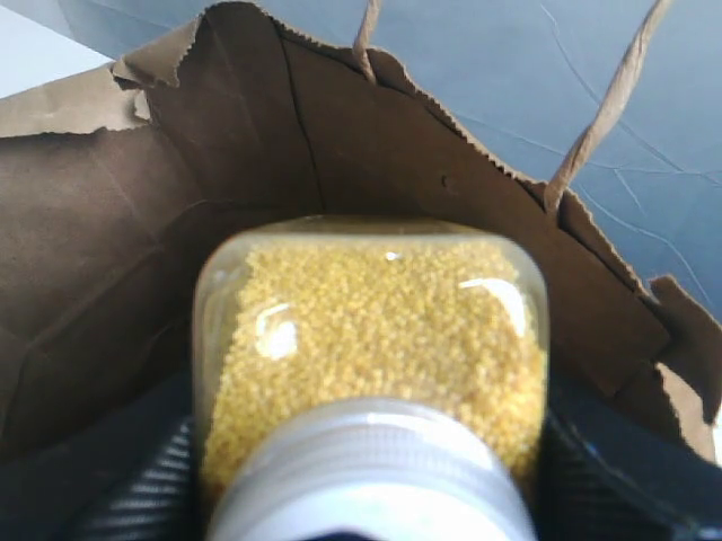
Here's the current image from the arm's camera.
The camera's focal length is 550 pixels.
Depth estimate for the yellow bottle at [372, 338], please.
roughly 8 centimetres

